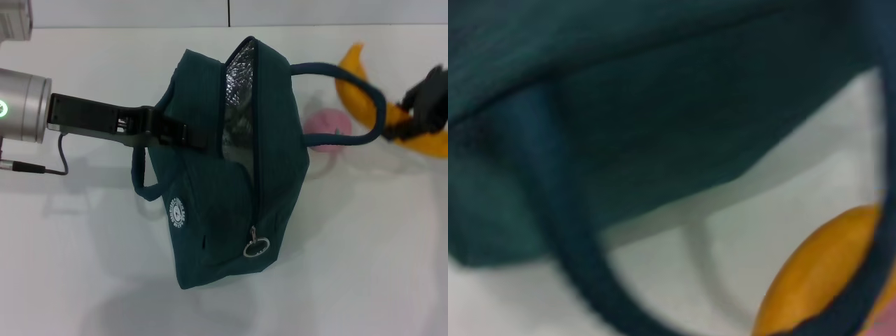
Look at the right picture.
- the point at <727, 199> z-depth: 0.332 metres
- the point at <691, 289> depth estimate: 0.315 metres
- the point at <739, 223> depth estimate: 0.327 metres
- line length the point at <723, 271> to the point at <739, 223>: 0.032 metres
